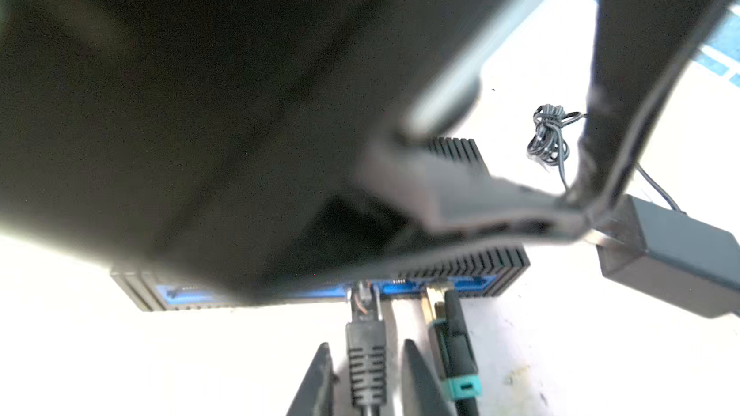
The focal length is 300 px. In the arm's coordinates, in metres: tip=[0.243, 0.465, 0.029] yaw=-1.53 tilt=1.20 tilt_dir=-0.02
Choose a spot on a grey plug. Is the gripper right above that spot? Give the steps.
Grey plug: at (364, 360)
Going straight down, the gripper lands at: (359, 355)
Offset right in the picture ≈ 0.001 m
Offset up in the picture ≈ -0.002 m
Picture right, in the arm's axes = (cos(yaw), sin(yaw)) = (cos(-1.53), sin(-1.53)) = (0.041, -0.999)
Picture up, in the arm's axes = (-sin(yaw), cos(yaw)) = (0.999, 0.041)
Move = offset right · picture right + offset up · picture up = 0.001 · (0.041, -0.999) + (-0.002) · (0.999, 0.041) = (-0.002, -0.001) m
Goal = tip + move = (0.243, 0.465) + (-0.002, -0.001) = (0.241, 0.464) m
Distance to move = √((-0.002)² + (-0.001)²) = 0.002 m
Lined up (within 0.02 m)? 0.002 < 0.02, so yes
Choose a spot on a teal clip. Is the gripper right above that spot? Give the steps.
Teal clip: at (465, 387)
Going straight down, the gripper lands at: (359, 355)
Offset right in the picture ≈ 0.034 m
Offset up in the picture ≈ -0.007 m
Picture right, in the arm's axes = (cos(yaw), sin(yaw)) = (cos(-1.53), sin(-1.53)) = (0.041, -0.999)
Picture up, in the arm's axes = (-sin(yaw), cos(yaw)) = (0.999, 0.041)
Move = offset right · picture right + offset up · picture up = 0.034 · (0.041, -0.999) + (-0.007) · (0.999, 0.041) = (-0.006, -0.034) m
Goal = tip + move = (0.243, 0.465) + (-0.006, -0.034) = (0.237, 0.431) m
Distance to move = √((-0.006)² + (-0.034)²) = 0.035 m
Lined up (within 0.02 m)? 0.035 ≥ 0.02, so no
